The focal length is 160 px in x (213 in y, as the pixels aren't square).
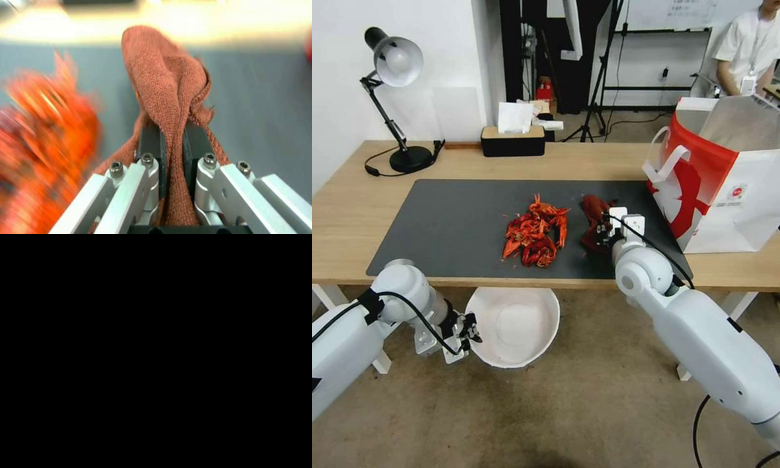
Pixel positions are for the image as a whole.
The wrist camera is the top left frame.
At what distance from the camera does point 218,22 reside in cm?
38.5

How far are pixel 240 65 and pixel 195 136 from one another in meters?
0.216

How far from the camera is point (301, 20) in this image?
1.163 ft

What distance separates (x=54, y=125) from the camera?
0.150m

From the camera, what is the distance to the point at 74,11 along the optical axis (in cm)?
49.6

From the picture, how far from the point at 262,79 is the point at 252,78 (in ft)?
0.046

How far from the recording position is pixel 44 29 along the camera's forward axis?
426 mm

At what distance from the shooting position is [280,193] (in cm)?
6.7

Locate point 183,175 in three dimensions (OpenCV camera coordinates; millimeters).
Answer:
(17, 27, 101)

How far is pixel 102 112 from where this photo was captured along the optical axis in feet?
0.721

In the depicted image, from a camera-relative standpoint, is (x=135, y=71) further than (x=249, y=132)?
No

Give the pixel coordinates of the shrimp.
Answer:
(45,136)

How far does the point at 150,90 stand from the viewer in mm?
122

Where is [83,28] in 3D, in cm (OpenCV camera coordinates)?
(-19.1, -17.5, 41.2)

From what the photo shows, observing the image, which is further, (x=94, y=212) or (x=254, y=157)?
(x=254, y=157)

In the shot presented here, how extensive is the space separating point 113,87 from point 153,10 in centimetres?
29.8

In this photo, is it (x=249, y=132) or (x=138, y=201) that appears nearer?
(x=138, y=201)

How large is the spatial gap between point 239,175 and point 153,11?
0.472m
